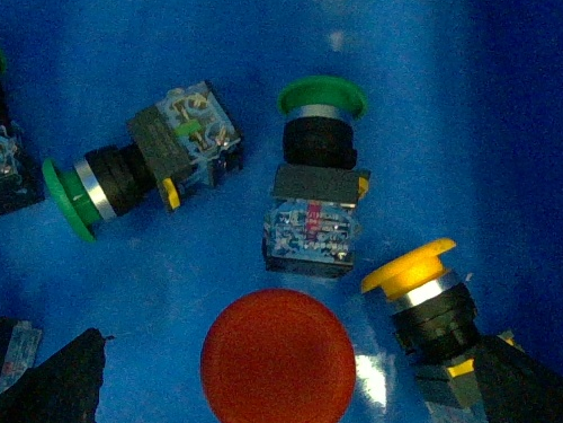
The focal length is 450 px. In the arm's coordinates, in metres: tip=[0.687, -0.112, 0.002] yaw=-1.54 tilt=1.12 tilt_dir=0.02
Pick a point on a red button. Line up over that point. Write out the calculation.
Red button: at (276, 367)
Going straight down, the gripper lands at: (276, 355)
Gap right in the picture ≈ 0.000 m
Gap up in the picture ≈ -0.002 m
Picture right, in the arm's axes = (cos(yaw), sin(yaw)) = (cos(-1.54), sin(-1.54)) = (0.031, -1.000)
Picture up, in the arm's axes = (-sin(yaw), cos(yaw)) = (1.000, 0.031)
Move = gap right * picture right + gap up * picture up = 0.000 * (0.031, -1.000) + (-0.002) * (1.000, 0.031) = (-0.002, 0.000) m
Goal = tip + move = (0.687, -0.112) + (-0.002, 0.000) = (0.685, -0.112) m
Length of the move = sqrt((-0.002)^2 + 0.000^2) = 0.002 m
Lined up before moving (within 0.02 m)? 0.002 < 0.02, so yes
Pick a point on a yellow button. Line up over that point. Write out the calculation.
Yellow button: at (411, 273)
Going straight down, the gripper lands at: (276, 355)
Gap right in the picture ≈ 0.053 m
Gap up in the picture ≈ 0.043 m
Picture right, in the arm's axes = (cos(yaw), sin(yaw)) = (cos(-1.54), sin(-1.54)) = (0.031, -1.000)
Picture up, in the arm's axes = (-sin(yaw), cos(yaw)) = (1.000, 0.031)
Move = gap right * picture right + gap up * picture up = 0.053 * (0.031, -1.000) + 0.043 * (1.000, 0.031) = (0.045, -0.052) m
Goal = tip + move = (0.687, -0.112) + (0.045, -0.052) = (0.732, -0.164) m
Length of the move = sqrt(0.045^2 + (-0.052)^2) = 0.069 m
Lined up before moving (within 0.02 m)? 0.069 >= 0.02, so no
